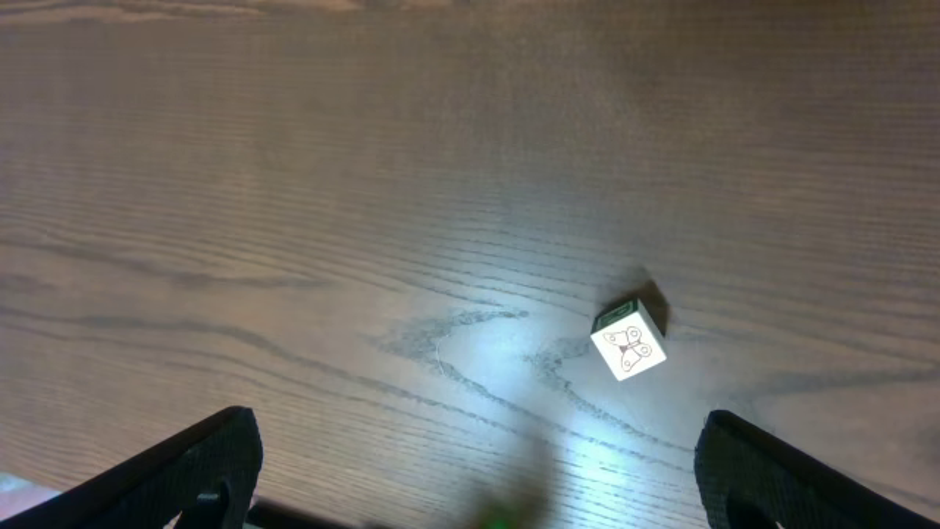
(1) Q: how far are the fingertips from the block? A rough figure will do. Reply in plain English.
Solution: Distance is 18 cm.
